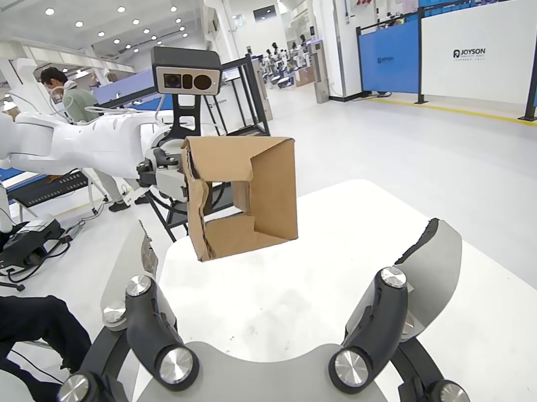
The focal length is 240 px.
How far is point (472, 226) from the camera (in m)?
1.28
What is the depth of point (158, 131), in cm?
33.1
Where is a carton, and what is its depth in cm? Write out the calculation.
Pixel: (247, 196)
Endpoints: (236, 136), (241, 253)
Span in the image = sqrt((241 - 236)^2 + (253 - 136)^2) = 117 px
True span: about 8.2 cm
Distance from the camera = focal length * true span / span in the image = 240 * 8.2 / 117 = 16.8 cm
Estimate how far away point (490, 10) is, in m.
1.99
